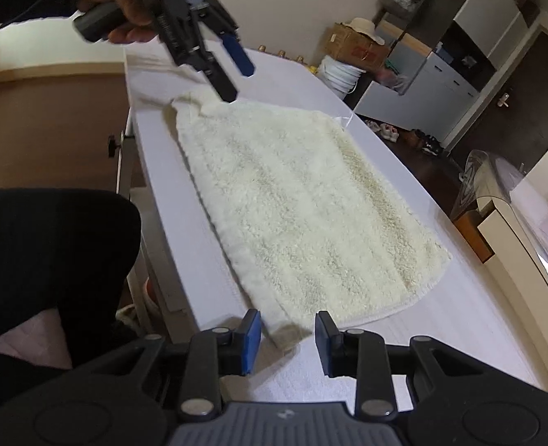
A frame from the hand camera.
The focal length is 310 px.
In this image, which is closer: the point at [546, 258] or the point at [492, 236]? point at [546, 258]
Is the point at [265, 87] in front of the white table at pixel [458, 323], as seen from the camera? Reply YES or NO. NO
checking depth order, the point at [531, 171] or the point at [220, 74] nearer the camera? point at [220, 74]
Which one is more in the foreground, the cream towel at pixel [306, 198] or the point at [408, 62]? cream towel at pixel [306, 198]
